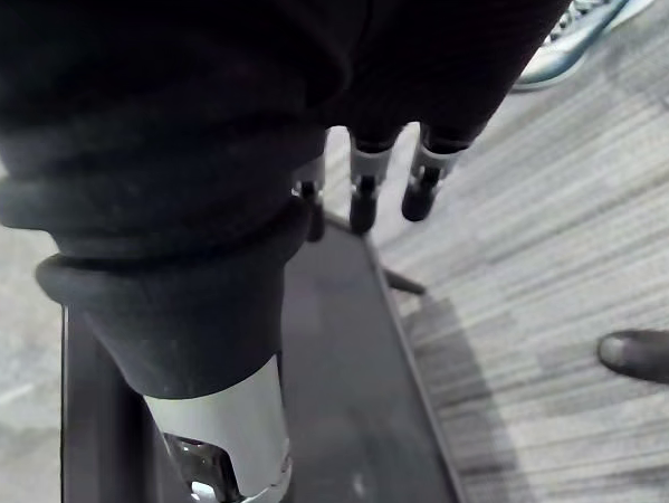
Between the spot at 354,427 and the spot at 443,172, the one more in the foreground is the spot at 443,172.
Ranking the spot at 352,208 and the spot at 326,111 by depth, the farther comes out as the spot at 352,208.
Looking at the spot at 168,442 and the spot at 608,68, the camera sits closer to the spot at 168,442.
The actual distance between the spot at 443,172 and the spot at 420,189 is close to 12 mm.
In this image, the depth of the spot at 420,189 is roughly 141 mm.
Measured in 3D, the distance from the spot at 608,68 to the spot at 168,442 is 778 mm.
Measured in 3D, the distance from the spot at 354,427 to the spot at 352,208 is 270 mm.
